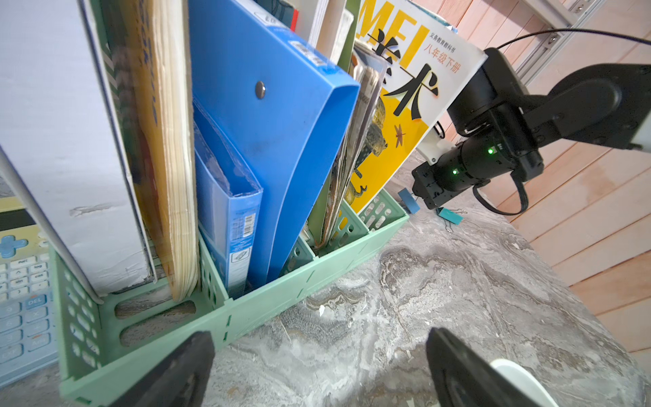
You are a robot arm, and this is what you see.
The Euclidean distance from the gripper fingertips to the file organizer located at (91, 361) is 6 inches.
